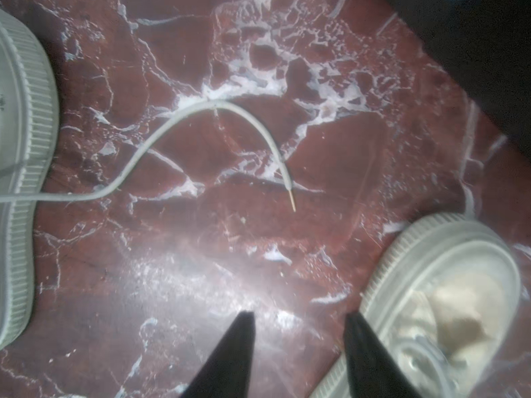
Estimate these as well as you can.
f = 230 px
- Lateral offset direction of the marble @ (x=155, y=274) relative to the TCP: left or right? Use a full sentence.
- To reach the marble @ (x=155, y=274), the hand has to go left.
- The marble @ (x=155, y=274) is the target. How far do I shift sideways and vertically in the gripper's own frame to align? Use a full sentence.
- To line the gripper up with the marble @ (x=155, y=274) in its own frame, it should move 0.126 m to the left and 0.060 m down.
